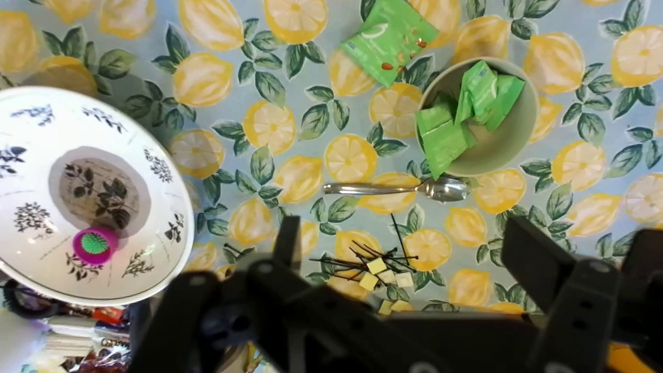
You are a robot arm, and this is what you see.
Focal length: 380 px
the lemon-clothed table located at (269, 124) → the surface at (19, 105) length ... 321 millimetres
the lemon-clothed table located at (269, 124) distance to camera ... 534 millimetres
deeper of the surface at (188, 317) and the surface at (433, 144) ... the surface at (433, 144)
the surface at (255, 49) z distance from camera ... 493 millimetres
depth at the surface at (19, 105) ... 495 millimetres
